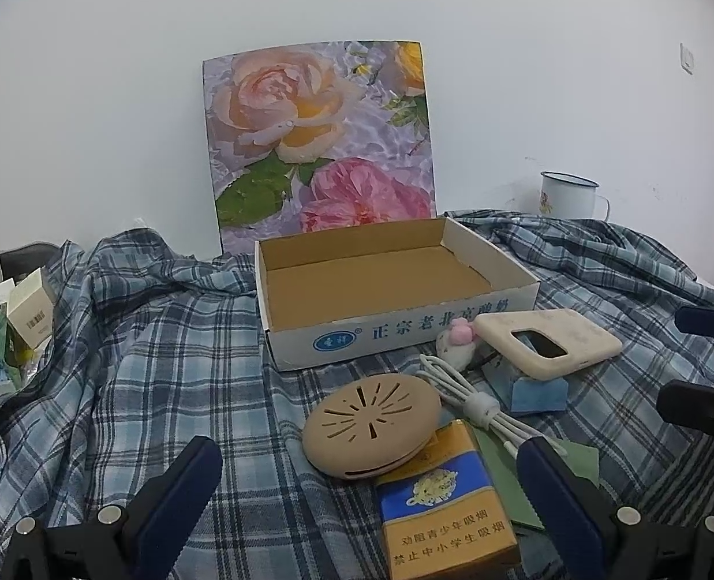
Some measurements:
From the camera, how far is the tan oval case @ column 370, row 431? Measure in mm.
172 millimetres
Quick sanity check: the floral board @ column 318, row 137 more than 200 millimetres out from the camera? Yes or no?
yes
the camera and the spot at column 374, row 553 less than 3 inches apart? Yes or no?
no
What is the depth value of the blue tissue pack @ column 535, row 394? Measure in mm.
192 millimetres
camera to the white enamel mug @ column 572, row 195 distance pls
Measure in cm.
47.9 centimetres
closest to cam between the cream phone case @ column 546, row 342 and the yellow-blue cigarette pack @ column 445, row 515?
the yellow-blue cigarette pack
